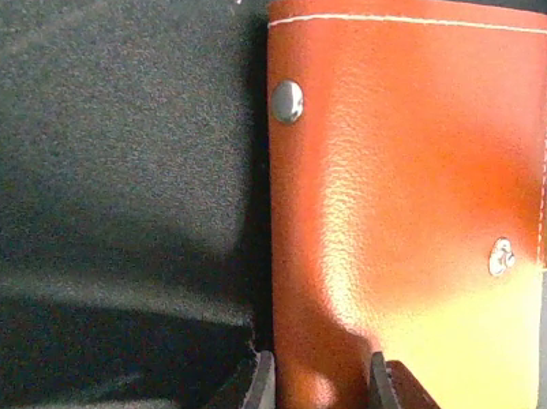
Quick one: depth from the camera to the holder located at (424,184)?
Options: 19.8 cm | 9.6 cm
9.6 cm
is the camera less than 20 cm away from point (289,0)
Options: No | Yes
Yes
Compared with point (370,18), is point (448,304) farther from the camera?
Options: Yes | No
Yes
